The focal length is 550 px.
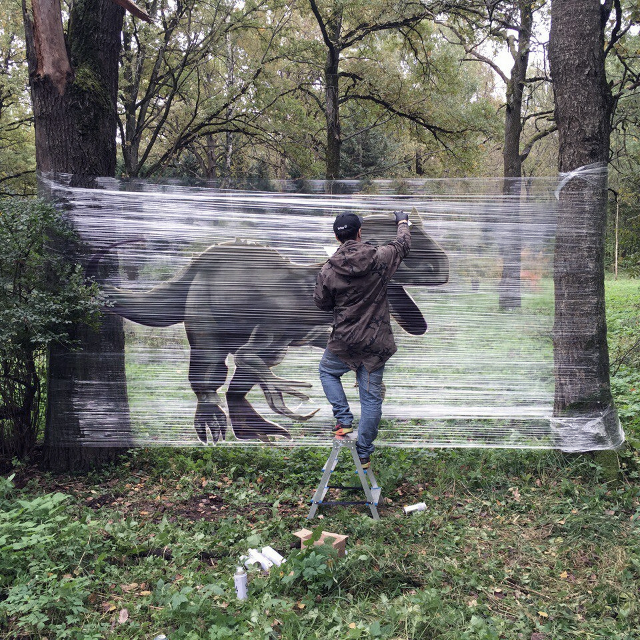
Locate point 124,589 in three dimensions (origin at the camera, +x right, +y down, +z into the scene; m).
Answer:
(-0.97, 1.33, 2.72)

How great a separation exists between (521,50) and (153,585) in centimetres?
1076

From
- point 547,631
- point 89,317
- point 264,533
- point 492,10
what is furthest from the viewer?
point 492,10

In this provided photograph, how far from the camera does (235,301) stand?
13.5 feet

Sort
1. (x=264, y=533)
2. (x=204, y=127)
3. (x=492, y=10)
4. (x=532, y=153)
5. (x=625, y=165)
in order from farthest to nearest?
1. (x=532, y=153)
2. (x=625, y=165)
3. (x=204, y=127)
4. (x=492, y=10)
5. (x=264, y=533)

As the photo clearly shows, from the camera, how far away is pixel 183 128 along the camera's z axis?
1190 cm

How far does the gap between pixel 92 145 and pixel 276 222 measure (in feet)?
5.06

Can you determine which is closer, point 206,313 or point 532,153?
point 206,313

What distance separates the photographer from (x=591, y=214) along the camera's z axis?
12.5ft

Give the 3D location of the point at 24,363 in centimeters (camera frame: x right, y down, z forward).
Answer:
(-214, 32, 399)

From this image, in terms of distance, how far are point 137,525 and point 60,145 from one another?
2.78 meters

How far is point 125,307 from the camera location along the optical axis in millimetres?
4102

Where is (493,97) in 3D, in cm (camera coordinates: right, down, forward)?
(755, -970, 2405)

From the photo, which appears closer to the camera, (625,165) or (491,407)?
(491,407)

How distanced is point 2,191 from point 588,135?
423 cm

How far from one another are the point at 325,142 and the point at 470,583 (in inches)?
562

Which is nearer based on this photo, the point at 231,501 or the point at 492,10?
the point at 231,501

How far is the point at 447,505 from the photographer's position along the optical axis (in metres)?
3.49

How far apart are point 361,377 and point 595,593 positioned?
64.1 inches

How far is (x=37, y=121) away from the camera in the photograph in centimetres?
409

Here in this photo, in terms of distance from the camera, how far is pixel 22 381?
402 centimetres

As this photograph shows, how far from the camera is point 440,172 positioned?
46.5ft

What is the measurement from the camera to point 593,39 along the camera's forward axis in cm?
380
